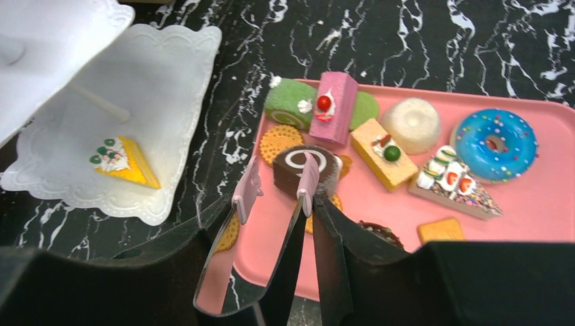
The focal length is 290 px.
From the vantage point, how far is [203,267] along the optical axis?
8.8 centimetres

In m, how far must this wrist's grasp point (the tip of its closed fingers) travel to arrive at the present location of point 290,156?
0.130

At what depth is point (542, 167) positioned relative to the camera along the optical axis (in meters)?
0.265

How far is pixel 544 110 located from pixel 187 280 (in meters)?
0.345

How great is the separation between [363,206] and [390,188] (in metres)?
0.033

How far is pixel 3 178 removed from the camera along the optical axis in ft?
1.191

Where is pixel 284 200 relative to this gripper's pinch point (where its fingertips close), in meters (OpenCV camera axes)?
(0.004, 0.018, 0.157)

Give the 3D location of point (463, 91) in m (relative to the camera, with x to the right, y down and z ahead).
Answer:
(0.181, -0.077, 0.302)

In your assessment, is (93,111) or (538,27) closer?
(538,27)

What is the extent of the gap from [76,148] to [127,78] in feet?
0.368

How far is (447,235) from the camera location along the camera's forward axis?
0.259 metres

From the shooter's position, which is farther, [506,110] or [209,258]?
[506,110]

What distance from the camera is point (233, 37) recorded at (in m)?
0.380

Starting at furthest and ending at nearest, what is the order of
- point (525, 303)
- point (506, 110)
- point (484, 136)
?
1. point (506, 110)
2. point (484, 136)
3. point (525, 303)

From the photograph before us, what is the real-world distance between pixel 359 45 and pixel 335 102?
108 mm

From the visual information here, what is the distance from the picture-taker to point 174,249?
78 millimetres

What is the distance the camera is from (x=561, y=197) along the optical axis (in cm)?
25.7

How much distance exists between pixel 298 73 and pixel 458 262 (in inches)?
13.23

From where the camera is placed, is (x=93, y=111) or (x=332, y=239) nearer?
(x=332, y=239)

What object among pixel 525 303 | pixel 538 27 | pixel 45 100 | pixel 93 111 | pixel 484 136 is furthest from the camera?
pixel 93 111

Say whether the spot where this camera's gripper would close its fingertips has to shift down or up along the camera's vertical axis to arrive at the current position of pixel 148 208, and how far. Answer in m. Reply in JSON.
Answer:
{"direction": "down", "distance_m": 0.030}

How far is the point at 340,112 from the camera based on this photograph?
0.276 metres

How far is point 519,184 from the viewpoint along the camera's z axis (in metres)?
0.266

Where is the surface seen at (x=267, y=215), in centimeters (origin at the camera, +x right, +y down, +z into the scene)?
(-2.1, 5.1, 30.6)

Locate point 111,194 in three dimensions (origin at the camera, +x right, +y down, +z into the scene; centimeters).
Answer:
(-20.7, 3.3, 34.3)

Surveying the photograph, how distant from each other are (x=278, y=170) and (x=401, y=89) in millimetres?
151

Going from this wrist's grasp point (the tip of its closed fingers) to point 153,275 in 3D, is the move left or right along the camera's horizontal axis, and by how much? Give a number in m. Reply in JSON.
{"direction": "left", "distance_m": 0.018}
